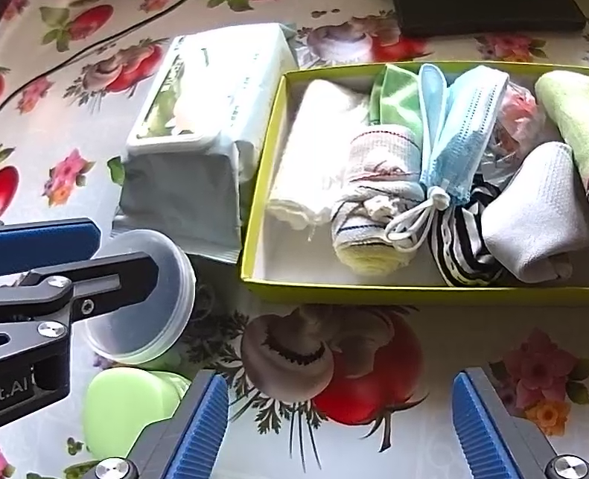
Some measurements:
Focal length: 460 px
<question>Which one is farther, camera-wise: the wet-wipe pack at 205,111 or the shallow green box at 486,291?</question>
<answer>The wet-wipe pack</answer>
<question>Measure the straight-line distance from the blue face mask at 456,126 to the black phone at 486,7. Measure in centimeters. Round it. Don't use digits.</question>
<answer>Nineteen centimetres</answer>
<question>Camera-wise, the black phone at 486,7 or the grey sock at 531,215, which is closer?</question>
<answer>The grey sock</answer>
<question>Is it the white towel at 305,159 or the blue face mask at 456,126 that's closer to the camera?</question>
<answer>The blue face mask</answer>
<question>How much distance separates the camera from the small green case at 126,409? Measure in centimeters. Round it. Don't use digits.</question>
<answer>Nineteen centimetres</answer>
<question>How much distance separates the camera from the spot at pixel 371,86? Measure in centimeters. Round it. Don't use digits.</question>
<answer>Thirty centimetres</answer>
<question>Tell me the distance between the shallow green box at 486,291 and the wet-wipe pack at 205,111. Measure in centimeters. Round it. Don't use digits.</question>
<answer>Eighteen centimetres</answer>
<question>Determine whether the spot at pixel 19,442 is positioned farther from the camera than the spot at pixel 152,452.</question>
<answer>Yes</answer>
